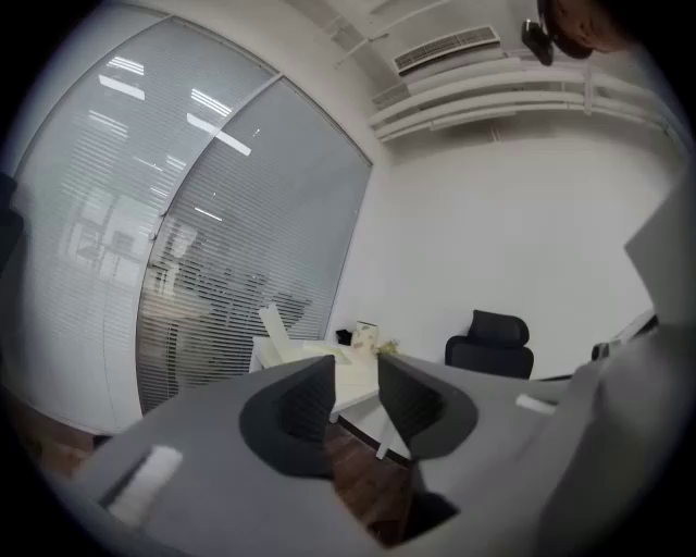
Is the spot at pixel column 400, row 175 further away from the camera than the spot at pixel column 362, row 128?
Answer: Yes
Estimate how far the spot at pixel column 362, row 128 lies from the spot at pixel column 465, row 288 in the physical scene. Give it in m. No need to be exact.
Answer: 1.6
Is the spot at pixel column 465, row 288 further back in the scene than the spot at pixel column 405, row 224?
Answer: No
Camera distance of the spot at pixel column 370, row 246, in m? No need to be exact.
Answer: 1.4
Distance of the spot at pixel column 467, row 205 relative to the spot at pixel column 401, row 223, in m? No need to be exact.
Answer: 0.5
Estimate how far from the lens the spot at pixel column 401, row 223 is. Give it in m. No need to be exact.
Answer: 1.3
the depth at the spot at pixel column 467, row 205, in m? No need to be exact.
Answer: 1.0
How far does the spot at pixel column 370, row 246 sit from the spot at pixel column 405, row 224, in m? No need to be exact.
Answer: 0.3
